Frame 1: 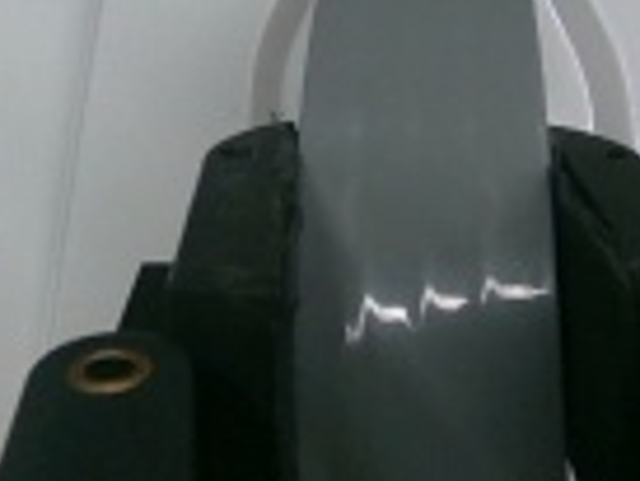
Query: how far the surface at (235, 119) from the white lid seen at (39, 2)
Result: Around 3.5 centimetres
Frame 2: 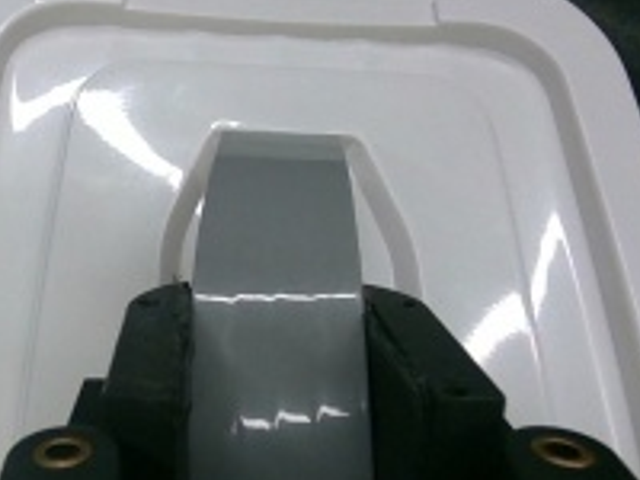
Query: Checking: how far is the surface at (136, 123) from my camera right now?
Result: Around 16.0 centimetres
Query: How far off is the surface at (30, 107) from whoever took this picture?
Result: Around 15.7 centimetres
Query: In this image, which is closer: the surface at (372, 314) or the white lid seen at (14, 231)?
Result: The surface at (372, 314)
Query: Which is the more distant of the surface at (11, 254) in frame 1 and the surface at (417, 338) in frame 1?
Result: The surface at (11, 254) in frame 1
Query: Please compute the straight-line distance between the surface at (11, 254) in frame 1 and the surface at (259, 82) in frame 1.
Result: Around 4.2 centimetres
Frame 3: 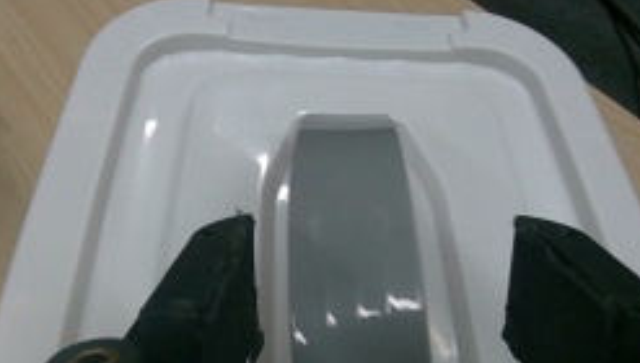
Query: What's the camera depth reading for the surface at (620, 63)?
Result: Around 140.9 centimetres
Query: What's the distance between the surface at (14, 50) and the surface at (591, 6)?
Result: Around 155.4 centimetres
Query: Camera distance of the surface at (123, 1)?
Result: Around 40.7 centimetres
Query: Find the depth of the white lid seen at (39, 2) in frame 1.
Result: Around 14.6 centimetres
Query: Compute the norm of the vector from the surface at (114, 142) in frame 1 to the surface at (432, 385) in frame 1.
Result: Around 6.7 centimetres
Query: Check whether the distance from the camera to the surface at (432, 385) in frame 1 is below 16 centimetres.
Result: Yep
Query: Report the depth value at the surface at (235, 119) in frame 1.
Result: Around 14.0 centimetres
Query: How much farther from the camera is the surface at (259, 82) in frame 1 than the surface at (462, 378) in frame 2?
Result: 6.6 centimetres
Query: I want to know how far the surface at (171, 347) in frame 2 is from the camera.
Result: Around 7.9 centimetres
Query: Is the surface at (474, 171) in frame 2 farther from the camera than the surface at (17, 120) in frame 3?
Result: Nope
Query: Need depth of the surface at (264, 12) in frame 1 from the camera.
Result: Around 15.0 centimetres
